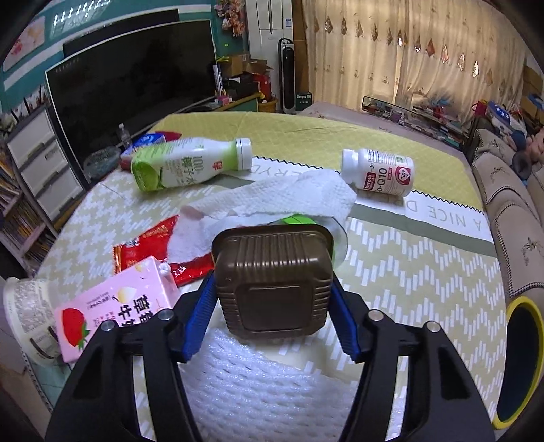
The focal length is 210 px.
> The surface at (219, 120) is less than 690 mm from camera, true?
Yes.
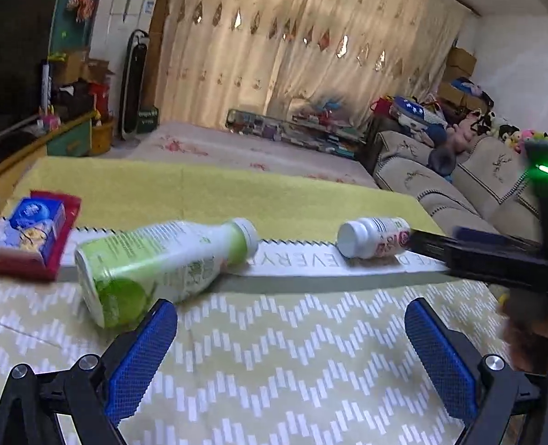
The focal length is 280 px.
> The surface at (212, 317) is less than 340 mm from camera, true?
Yes.
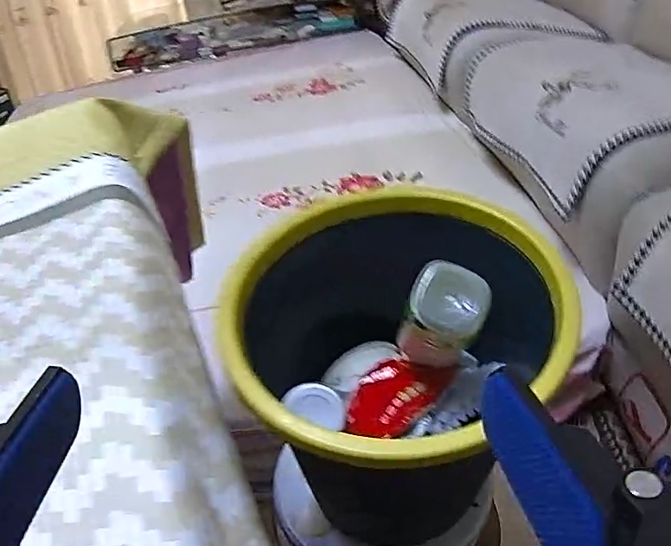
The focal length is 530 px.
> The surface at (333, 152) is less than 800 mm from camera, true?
No.
